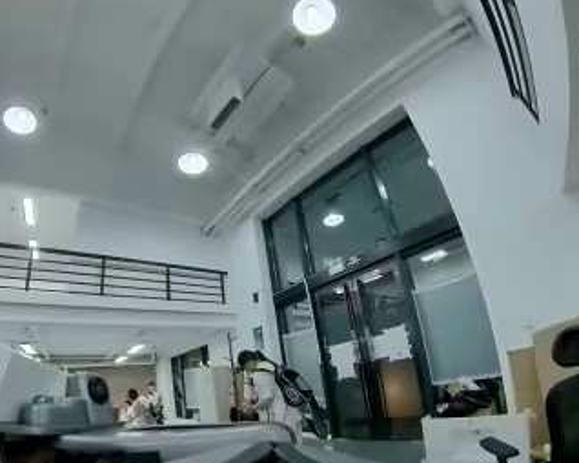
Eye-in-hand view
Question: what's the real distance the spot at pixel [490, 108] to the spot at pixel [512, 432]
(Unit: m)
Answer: Approx. 3.43 m.

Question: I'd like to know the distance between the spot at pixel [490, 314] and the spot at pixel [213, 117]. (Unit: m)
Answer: Approx. 4.22 m.

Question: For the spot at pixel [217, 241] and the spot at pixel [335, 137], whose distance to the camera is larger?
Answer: The spot at pixel [217, 241].

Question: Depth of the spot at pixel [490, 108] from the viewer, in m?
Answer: Approx. 2.90 m.

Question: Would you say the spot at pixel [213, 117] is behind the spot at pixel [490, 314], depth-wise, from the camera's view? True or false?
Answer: True.

